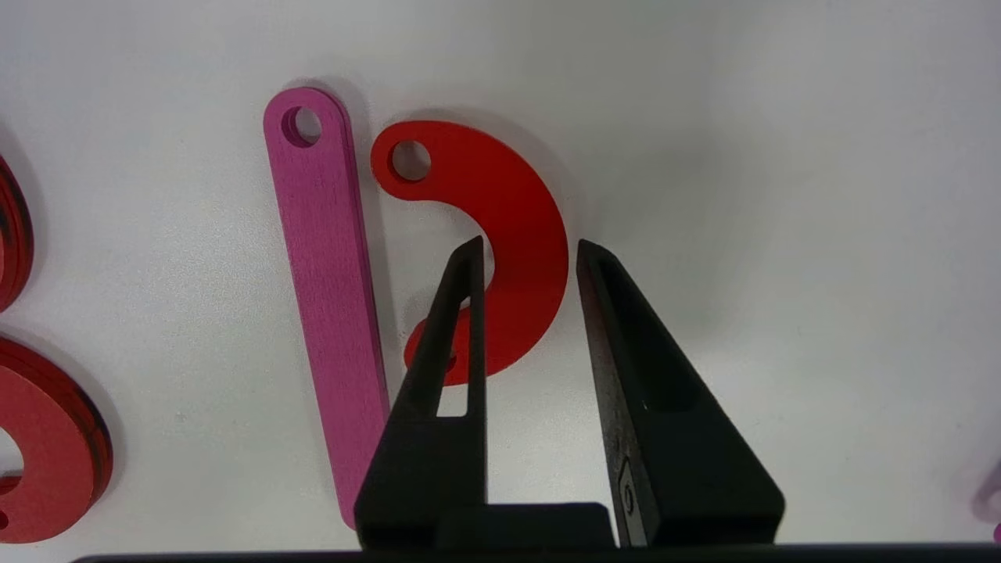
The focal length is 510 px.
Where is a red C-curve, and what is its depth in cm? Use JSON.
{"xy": [481, 178], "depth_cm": 11.7}
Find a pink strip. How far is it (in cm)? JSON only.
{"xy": [314, 170], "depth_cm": 11.9}
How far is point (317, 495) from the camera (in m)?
0.159
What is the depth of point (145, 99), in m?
0.120
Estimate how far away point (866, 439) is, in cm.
14.6
